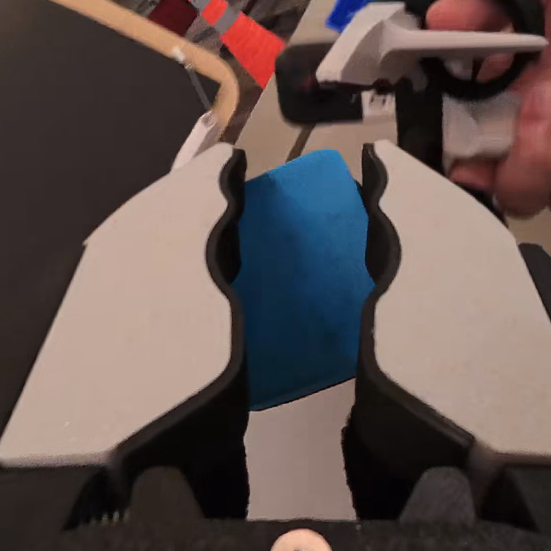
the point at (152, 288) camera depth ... 0.09 meters
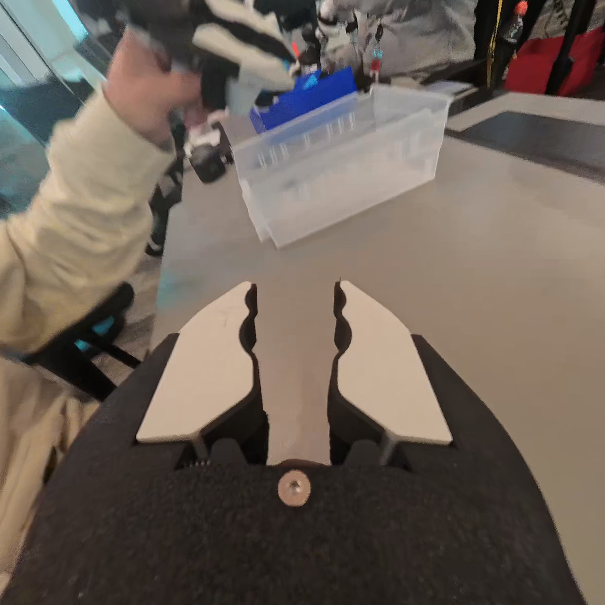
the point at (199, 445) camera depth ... 0.06 meters
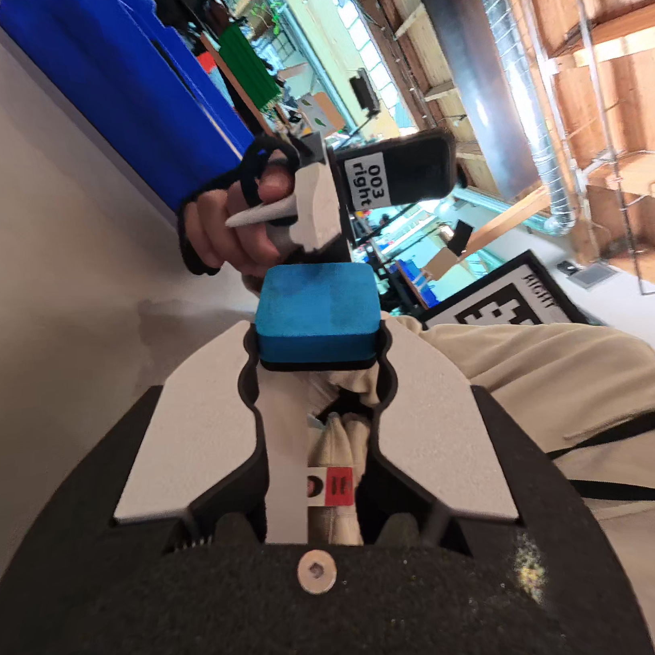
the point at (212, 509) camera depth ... 0.06 meters
